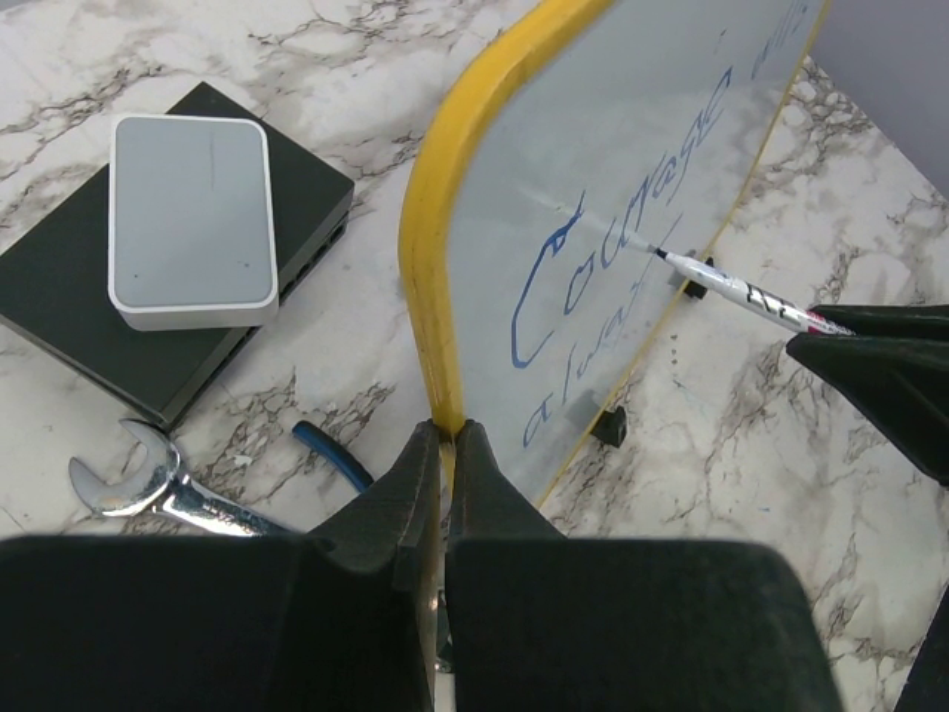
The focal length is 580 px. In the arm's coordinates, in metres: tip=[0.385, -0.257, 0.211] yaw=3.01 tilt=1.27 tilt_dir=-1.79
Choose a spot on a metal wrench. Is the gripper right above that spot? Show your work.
Metal wrench: at (149, 484)
Where the gripper would land: (453, 436)
Offset right in the image ≈ -0.112 m
Offset up in the image ≈ 0.012 m (as if seen from straight overhead; perspective puts the point's pixel below the landing spot)
Image right, in the arm's axes = (cos(yaw), sin(yaw)) = (cos(3.01), sin(3.01)) = (-0.991, 0.131)
Image up, in the arm's axes = (-sin(yaw), cos(yaw)) = (-0.131, -0.991)
Move = offset right × image right + offset up × image up = -0.112 × (-0.991, 0.131) + 0.012 × (-0.131, -0.991) = (0.109, -0.027) m
Target = tip + move = (0.385, -0.257) + (0.109, -0.027) = (0.494, -0.284) m
Length of the move = √(0.109² + (-0.027)²) = 0.112 m
Lined up (within 0.02 m)? 0.112 ≥ 0.02, so no
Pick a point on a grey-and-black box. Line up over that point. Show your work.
Grey-and-black box: at (187, 238)
Where the gripper would land: (453, 436)
Offset right in the image ≈ -0.100 m
Offset up in the image ≈ 0.113 m
Image right, in the arm's axes = (cos(yaw), sin(yaw)) = (cos(3.01), sin(3.01)) = (-0.991, 0.131)
Image up, in the arm's axes = (-sin(yaw), cos(yaw)) = (-0.131, -0.991)
Move = offset right × image right + offset up × image up = -0.100 × (-0.991, 0.131) + 0.113 × (-0.131, -0.991) = (0.084, -0.125) m
Target = tip + move = (0.385, -0.257) + (0.084, -0.125) = (0.469, -0.382) m
Length of the move = √(0.084² + (-0.125)²) = 0.151 m
Lined up already (within 0.02 m)? 0.151 ≥ 0.02, so no
